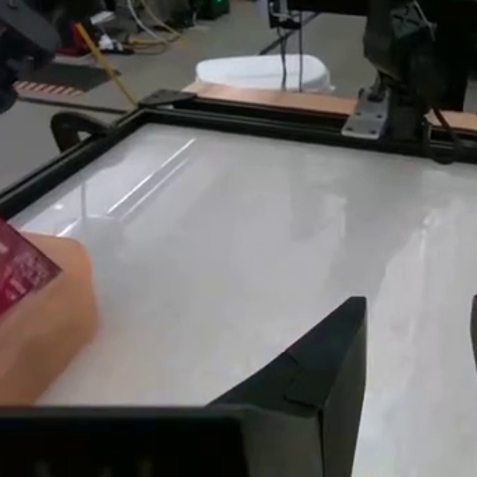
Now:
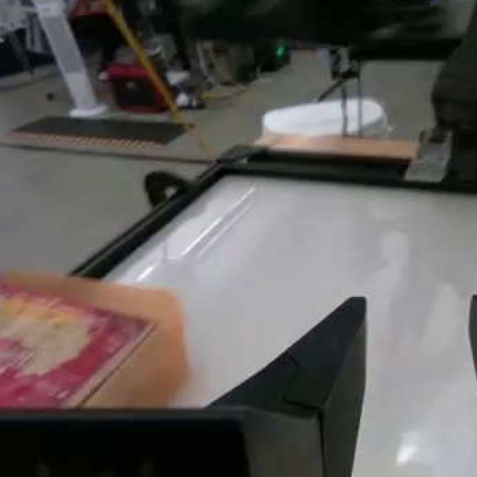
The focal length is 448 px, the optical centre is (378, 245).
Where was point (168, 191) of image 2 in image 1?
[81, 136]
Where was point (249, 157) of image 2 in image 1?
[176, 103]
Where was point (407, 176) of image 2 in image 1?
[344, 132]
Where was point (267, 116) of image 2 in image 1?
[201, 66]
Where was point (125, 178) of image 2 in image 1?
[33, 121]
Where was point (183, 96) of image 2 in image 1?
[107, 39]
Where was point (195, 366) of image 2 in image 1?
[107, 320]
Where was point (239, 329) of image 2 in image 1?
[158, 283]
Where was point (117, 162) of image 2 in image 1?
[28, 107]
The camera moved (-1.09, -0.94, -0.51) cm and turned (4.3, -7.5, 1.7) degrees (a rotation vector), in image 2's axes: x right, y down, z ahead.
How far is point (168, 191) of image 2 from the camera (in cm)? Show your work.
Match in image 1: (81, 136)
Lens distortion: small
Without the rotation = (81, 136) rotated by (-4.3, 7.5, -1.7) degrees = (160, 185)
Parallax in x = 160 - 168 = -8 px, too small to triangulate
Depth ≈ 62.6 cm
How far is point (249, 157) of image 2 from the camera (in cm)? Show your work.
Match in image 1: (176, 103)
Lens distortion: small
Without the rotation = (176, 103) rotated by (-4.3, 7.5, -1.7) degrees = (243, 150)
Parallax in y = 150 - 157 = -7 px, too small to triangulate
Depth ≈ 69.6 cm
